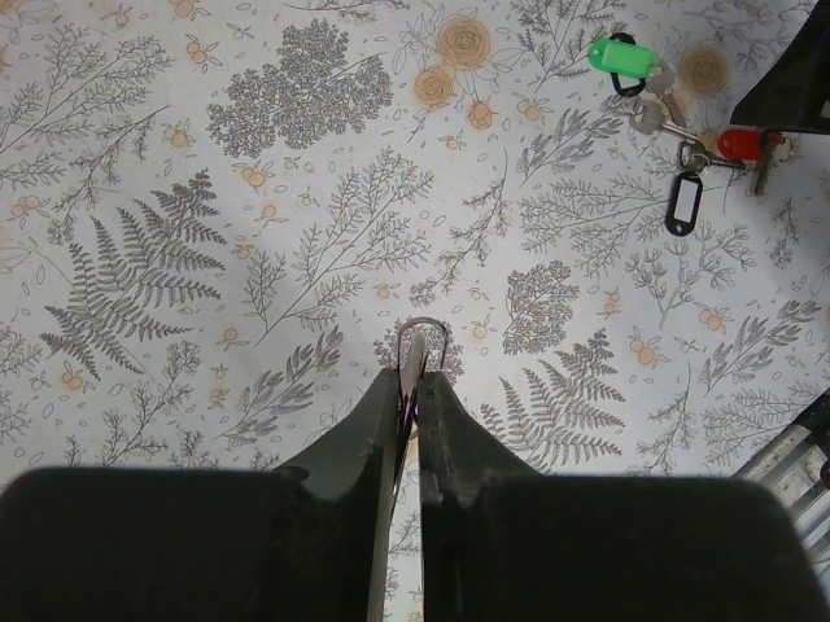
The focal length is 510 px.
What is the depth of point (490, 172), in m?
0.359
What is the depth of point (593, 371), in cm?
35.8
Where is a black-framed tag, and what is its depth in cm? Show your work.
Pixel: (687, 191)
Edges: (678, 235), (690, 172)
Size in pixels = sqrt((690 - 678)^2 + (235 - 172)^2) = 64 px
Actual size: about 4.7 cm
Depth = focal length * actual size / size in pixels = 510 * 4.7 / 64 = 37.5 cm
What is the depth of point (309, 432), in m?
0.341
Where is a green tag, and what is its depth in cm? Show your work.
Pixel: (615, 57)
Edges: (588, 50), (654, 66)
Size in pixels = sqrt((654 - 588)^2 + (66 - 50)^2) = 68 px
Actual size: about 4.9 cm
Depth = focal length * actual size / size in pixels = 510 * 4.9 / 68 = 36.8 cm
